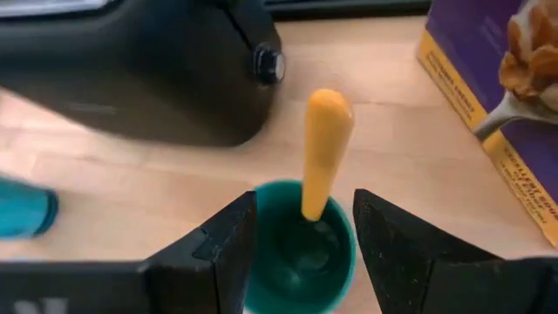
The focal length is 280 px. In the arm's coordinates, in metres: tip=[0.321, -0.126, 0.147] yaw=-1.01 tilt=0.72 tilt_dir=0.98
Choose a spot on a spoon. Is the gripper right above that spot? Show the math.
Spoon: pixel (322, 149)
Spot straight below the gripper: (332, 217)
Error right in the picture ≈ 0.006 m (measured in the arm's xy plane; from this camera angle, the point appears left of the landing spot)
Error up in the picture ≈ 0.022 m
Picture right, in the arm's axes = (cos(yaw), sin(yaw)) = (cos(-1.01), sin(-1.01)) = (0.532, -0.847)
Picture up, in the arm's axes = (-sin(yaw), cos(yaw)) = (0.847, 0.532)
Move = error right * picture right + error up * picture up = 0.006 * (0.532, -0.847) + 0.022 * (0.847, 0.532) = (0.022, 0.007) m
Goal = tip + move = (0.321, -0.126) + (0.022, 0.007) = (0.343, -0.119) m
Distance to move = sqrt(0.022^2 + 0.007^2) = 0.023 m
Lined up (within 0.02 m)? 0.023 >= 0.02, so no
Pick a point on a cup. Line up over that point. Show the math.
Cup: pixel (298, 253)
Spot straight below the gripper: (332, 217)
Error right in the picture ≈ -0.037 m
Error up in the picture ≈ -0.023 m
Picture right, in the arm's axes = (cos(yaw), sin(yaw)) = (cos(-1.01), sin(-1.01)) = (0.532, -0.847)
Picture up, in the arm's axes = (-sin(yaw), cos(yaw)) = (0.847, 0.532)
Move = error right * picture right + error up * picture up = -0.037 * (0.532, -0.847) + (-0.023) * (0.847, 0.532) = (-0.039, 0.019) m
Goal = tip + move = (0.321, -0.126) + (-0.039, 0.019) = (0.282, -0.107) m
Distance to move = sqrt((-0.039)^2 + 0.019^2) = 0.043 m
Lined up before moving (within 0.02 m)? 0.043 >= 0.02, so no
